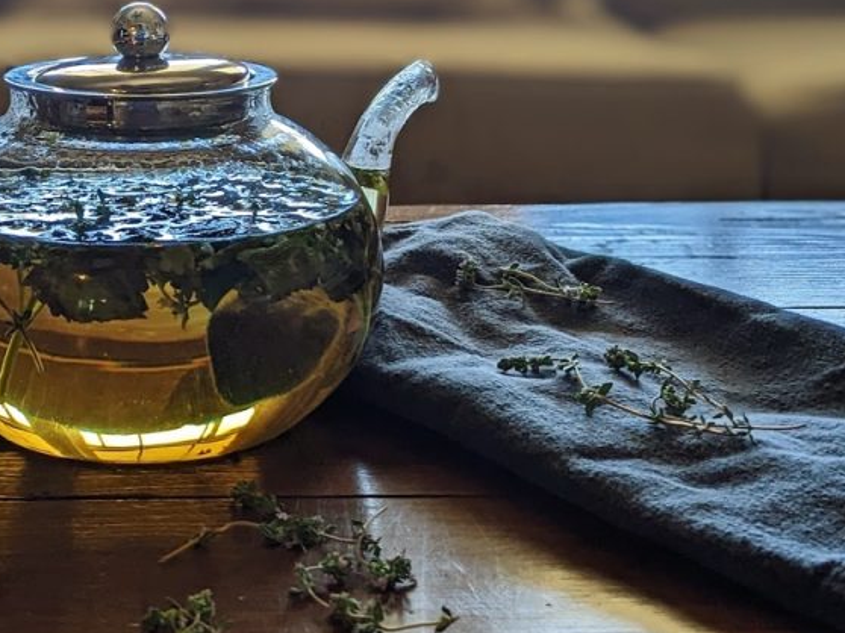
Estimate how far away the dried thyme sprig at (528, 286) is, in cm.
83.0
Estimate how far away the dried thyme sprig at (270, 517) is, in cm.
57.6
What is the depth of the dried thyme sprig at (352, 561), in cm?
54.2
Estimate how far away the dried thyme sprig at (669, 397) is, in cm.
66.3
